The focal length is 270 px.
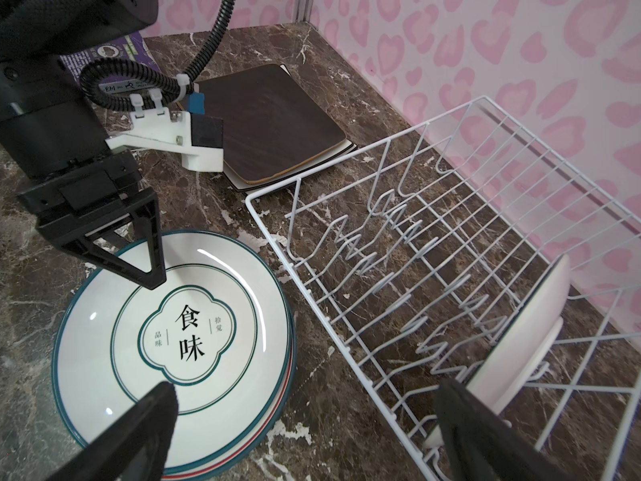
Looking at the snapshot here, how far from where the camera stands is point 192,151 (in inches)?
8.75

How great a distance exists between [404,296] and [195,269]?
26.5 cm

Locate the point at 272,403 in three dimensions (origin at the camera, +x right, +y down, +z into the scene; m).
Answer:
(-0.045, 0.140, 0.242)

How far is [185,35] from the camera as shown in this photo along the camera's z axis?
0.536 metres

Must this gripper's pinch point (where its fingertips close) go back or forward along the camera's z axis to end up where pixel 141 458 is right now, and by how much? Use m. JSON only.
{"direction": "back", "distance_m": 0.020}

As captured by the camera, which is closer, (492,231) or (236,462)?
(236,462)

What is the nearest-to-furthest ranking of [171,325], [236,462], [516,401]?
[236,462] → [171,325] → [516,401]

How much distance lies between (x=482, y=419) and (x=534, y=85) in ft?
1.767

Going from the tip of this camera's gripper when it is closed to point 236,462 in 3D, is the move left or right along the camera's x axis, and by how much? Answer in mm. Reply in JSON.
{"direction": "left", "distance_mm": 63}

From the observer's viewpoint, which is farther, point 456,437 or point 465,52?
point 465,52

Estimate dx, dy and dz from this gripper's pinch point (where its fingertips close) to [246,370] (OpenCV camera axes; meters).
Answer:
(-0.067, 0.069, 0.168)

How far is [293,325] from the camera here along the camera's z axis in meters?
0.277

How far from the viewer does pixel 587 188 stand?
435mm

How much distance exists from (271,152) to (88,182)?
0.245 meters

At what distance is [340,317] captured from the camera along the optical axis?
309 mm

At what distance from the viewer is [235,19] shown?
0.643m

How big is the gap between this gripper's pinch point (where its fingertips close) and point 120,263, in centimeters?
17.5

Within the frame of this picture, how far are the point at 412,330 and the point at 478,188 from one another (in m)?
0.330

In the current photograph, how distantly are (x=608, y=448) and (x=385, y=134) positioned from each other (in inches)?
20.53

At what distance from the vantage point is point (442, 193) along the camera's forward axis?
494mm

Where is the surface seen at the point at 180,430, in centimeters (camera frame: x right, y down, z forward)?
(-12.2, 15.5, 22.6)

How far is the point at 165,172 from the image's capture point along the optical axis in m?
0.368

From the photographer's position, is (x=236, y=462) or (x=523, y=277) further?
(x=523, y=277)

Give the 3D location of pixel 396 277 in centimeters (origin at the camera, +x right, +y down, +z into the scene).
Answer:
(10.4, 4.9, 38.1)

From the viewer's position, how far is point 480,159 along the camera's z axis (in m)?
0.531

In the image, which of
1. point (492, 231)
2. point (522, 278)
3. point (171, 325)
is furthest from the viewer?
point (492, 231)

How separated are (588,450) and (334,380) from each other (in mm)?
317
